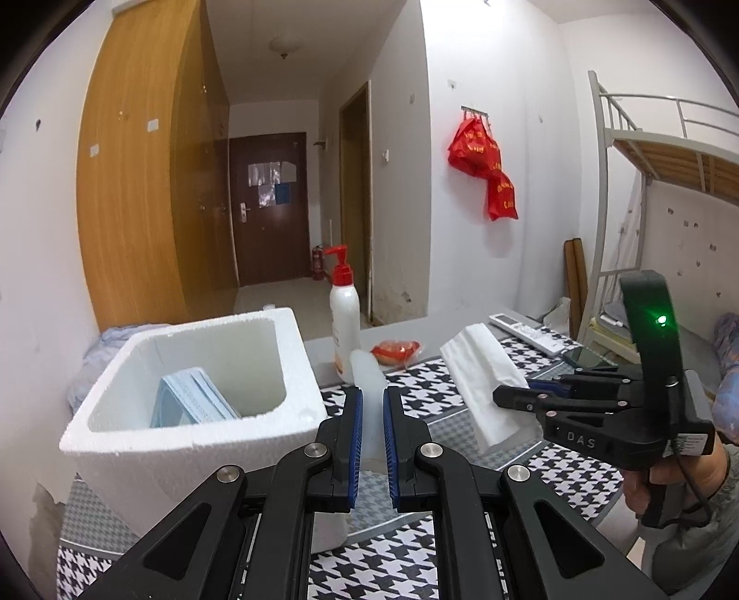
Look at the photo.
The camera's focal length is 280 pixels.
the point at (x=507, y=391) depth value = 20.3 cm
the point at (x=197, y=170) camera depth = 143.4 cm
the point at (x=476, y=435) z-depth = 20.8 cm
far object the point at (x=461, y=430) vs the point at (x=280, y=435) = the point at (x=461, y=430)
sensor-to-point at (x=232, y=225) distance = 325.1 cm
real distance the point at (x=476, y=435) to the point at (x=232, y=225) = 383.5 cm
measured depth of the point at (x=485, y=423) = 20.8 cm
